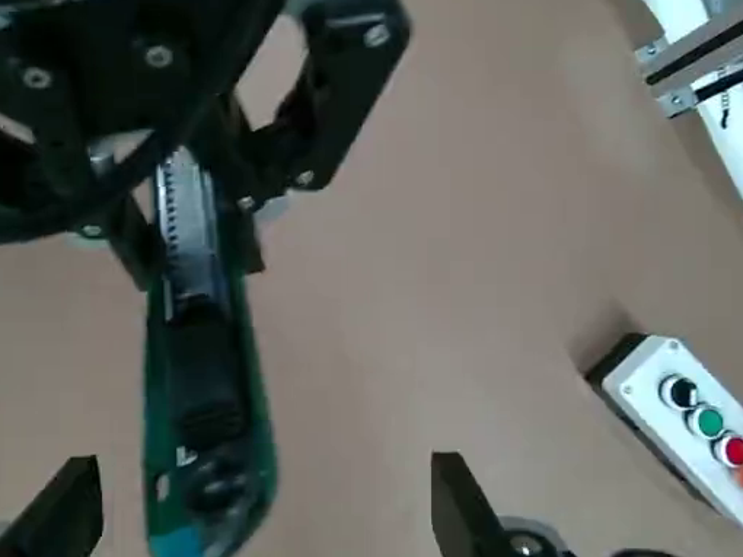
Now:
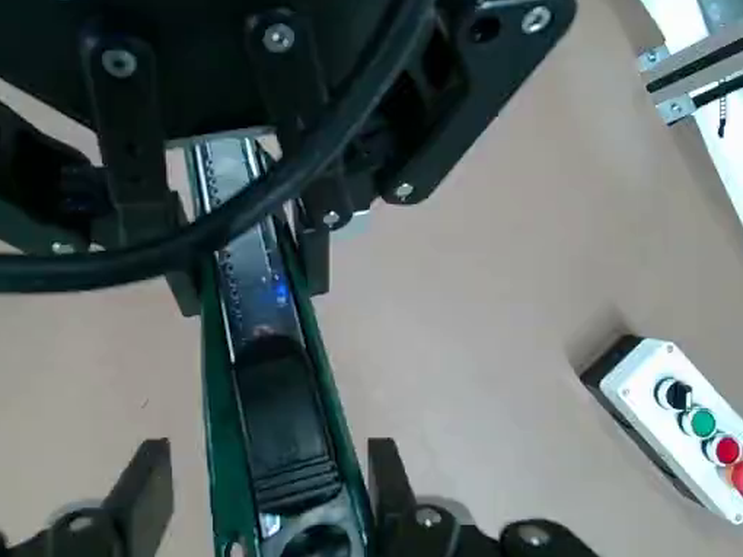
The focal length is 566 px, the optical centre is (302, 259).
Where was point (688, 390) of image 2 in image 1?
[692, 387]
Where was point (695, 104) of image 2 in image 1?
[698, 96]
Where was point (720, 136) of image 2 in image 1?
[723, 127]
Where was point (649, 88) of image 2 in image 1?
[648, 81]
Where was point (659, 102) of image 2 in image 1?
[659, 96]
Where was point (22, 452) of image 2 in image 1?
[25, 450]
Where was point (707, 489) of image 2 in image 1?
[718, 491]
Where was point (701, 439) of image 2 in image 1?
[709, 439]
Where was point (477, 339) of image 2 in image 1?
[475, 337]
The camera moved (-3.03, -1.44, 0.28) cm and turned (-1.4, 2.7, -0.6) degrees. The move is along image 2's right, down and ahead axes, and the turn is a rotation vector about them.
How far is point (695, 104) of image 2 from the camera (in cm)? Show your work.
Match in image 1: (698, 96)
Lens distortion: small
Without the rotation = (698, 96) rotated by (1.4, -2.7, 0.6) degrees = (664, 90)
Parallax in x = 664 - 695 = -31 px
Pixels from centre = 664 - 302 = 362 px
Depth = (focal length · move right - pixels from centre · move ahead) / parallax = (566 · (-3.03) - 362 · 0.28) / (-31) = (-1714.98 - 101.36) / (-31) = -1816.34 / (-31) = 58.6 cm
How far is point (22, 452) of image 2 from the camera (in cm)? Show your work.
Match in image 1: (25, 450)
Lens distortion: small
Without the rotation = (25, 450) rotated by (1.4, -2.7, 0.6) degrees = (-8, 436)
Parallax in x = -8 - 22 = -30 px
Pixels from centre = -8 - 302 = -310 px
Depth = (focal length · move right - pixels from centre · move ahead) / parallax = (566 · (-3.03) - (-310) · 0.28) / (-30) = (-1714.98 - (-86.8)) / (-30) = -1628.18 / (-30) = 54.3 cm
